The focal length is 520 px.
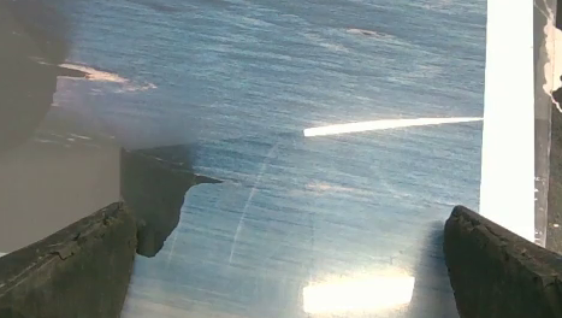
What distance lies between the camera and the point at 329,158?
162 mm

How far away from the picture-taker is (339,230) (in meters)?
0.15

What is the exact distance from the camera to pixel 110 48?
0.583 feet

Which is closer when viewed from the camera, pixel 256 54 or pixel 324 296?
pixel 324 296

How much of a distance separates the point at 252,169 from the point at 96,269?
2.21 inches

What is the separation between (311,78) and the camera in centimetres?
17.2

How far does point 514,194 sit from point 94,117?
13.4cm

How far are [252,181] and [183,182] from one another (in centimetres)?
2.1

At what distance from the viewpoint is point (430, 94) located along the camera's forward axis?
0.558ft

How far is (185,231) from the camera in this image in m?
0.15

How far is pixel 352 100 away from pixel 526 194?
0.06m

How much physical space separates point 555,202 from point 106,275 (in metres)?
0.13

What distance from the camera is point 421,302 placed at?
14.7 cm

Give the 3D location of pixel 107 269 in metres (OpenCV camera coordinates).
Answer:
(-0.042, 0.027, 0.129)

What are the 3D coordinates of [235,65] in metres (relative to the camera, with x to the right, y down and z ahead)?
(-0.015, -0.031, 0.174)

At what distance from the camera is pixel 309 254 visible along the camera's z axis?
0.496ft

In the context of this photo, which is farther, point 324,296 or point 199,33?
point 199,33

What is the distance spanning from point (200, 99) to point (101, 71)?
1.38 inches

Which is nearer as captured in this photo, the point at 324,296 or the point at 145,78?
the point at 324,296

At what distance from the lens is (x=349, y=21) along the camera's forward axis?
0.591ft

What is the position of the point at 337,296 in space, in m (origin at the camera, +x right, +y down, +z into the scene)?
(0.016, 0.039, 0.147)
